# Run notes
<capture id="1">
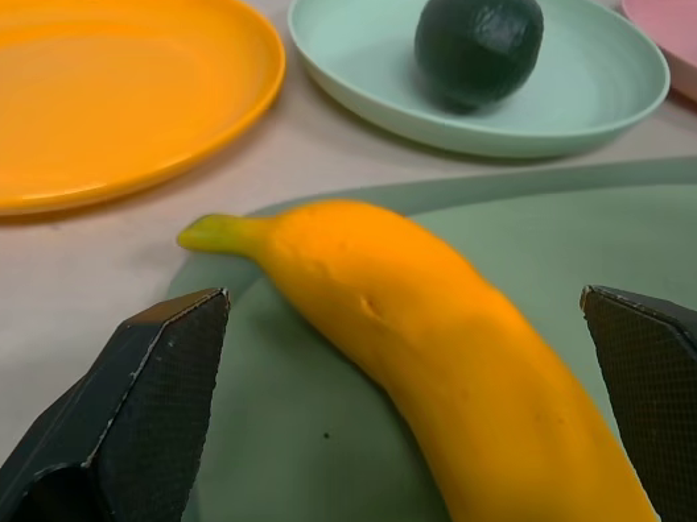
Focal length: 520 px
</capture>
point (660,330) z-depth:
7.5 cm
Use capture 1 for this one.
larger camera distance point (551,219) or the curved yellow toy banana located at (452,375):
point (551,219)
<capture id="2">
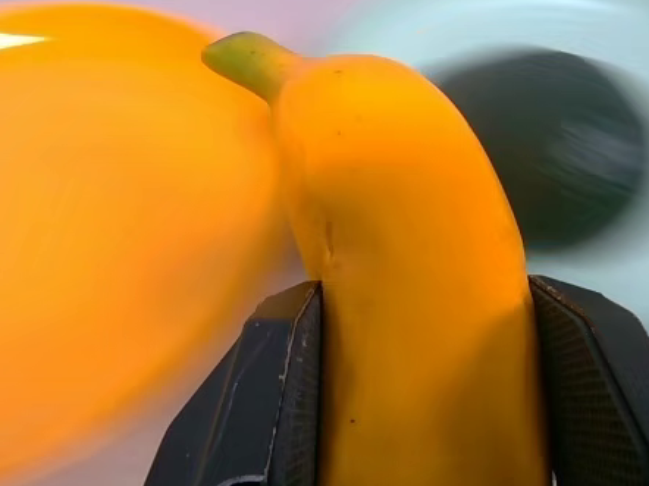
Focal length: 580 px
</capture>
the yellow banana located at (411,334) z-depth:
8.3 cm
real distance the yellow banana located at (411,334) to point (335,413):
1.6 cm
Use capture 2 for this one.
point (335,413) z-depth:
8.4 cm
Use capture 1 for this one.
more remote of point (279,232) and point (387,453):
point (279,232)
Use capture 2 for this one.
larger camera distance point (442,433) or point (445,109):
point (445,109)
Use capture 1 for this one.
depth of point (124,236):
18.2 cm
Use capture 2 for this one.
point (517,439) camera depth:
7.8 cm
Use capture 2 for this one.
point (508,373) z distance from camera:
8.1 cm
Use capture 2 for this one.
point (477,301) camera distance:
8.4 cm
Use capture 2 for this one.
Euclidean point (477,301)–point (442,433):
2.0 cm
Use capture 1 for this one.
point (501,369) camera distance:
11.9 cm
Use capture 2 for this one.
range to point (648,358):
6.5 cm
